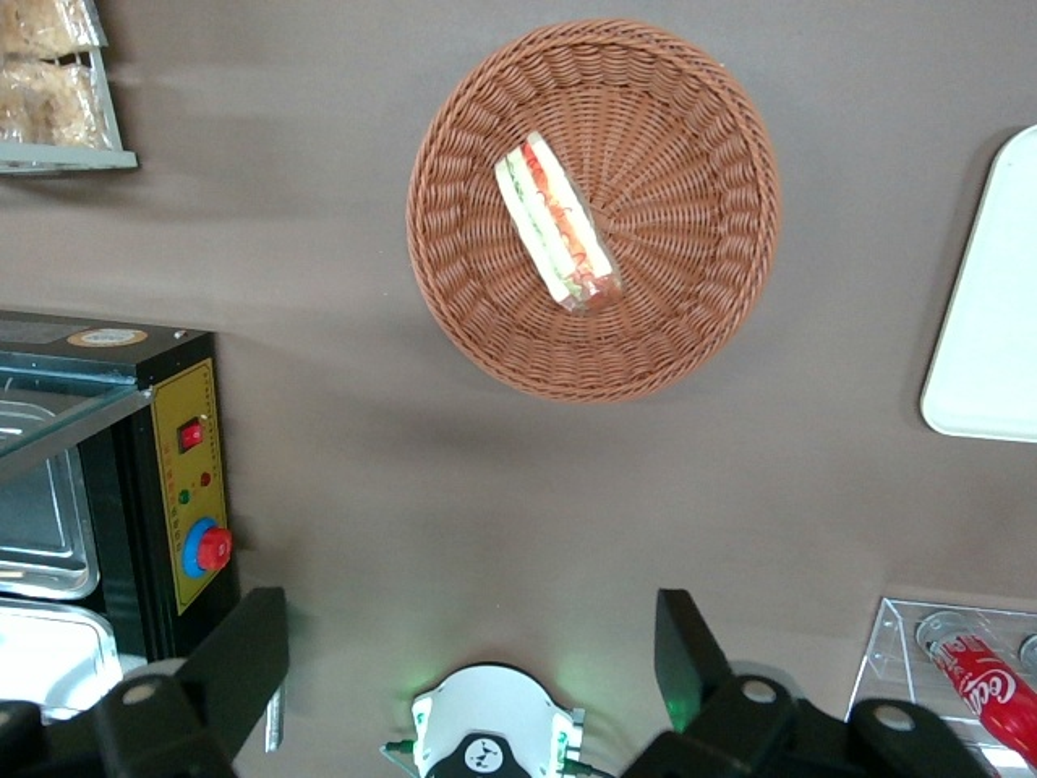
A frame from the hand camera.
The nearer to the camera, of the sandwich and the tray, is the sandwich.
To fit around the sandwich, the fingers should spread 5.2 centimeters.
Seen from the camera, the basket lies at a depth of 52.3 centimeters.
